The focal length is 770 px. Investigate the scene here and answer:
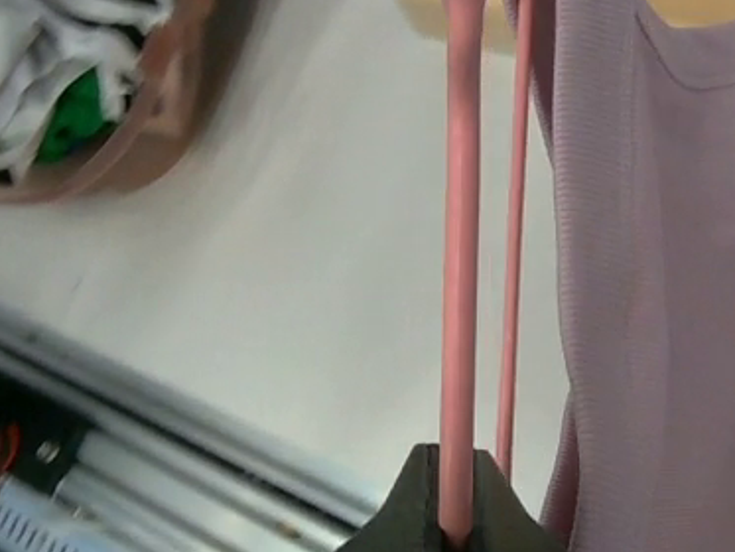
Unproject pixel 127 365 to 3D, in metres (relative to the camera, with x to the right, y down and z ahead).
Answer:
(-0.186, 0.072, 0.627)

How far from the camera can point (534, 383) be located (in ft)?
1.570

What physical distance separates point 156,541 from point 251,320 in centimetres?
17.4

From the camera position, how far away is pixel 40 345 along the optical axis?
2.210 ft

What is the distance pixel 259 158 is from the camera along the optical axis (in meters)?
0.635

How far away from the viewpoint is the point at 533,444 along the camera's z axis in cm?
46.7

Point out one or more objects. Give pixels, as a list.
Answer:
- pink hanger (458,229)

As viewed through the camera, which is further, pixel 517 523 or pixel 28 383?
pixel 28 383

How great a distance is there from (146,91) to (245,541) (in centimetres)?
31.9

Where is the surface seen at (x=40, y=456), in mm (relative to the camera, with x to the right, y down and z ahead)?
(-254, 143, 625)

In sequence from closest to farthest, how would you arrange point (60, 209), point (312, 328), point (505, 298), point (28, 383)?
point (505, 298), point (312, 328), point (28, 383), point (60, 209)

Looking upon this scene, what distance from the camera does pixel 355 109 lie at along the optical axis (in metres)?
0.610

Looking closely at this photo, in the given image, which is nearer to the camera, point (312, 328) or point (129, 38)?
point (312, 328)

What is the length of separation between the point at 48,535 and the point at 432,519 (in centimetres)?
59.1

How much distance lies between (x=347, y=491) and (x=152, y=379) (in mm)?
192

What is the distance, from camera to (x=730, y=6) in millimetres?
500

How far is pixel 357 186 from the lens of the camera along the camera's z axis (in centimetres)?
58.6

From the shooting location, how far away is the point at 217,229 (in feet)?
2.067
